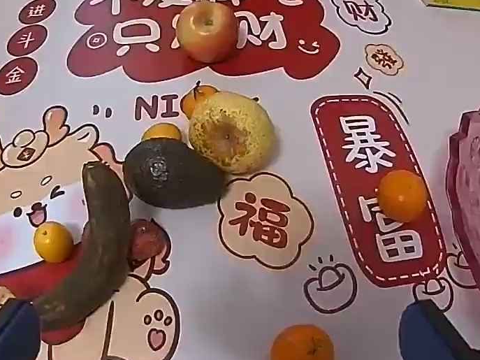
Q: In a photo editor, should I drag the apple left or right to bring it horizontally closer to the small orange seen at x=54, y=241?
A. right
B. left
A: B
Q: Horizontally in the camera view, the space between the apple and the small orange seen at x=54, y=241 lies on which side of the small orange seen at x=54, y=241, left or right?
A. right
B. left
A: A
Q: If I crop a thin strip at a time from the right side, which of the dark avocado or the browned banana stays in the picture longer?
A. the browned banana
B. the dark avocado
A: A
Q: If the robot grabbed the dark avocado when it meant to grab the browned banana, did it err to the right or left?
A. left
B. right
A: B
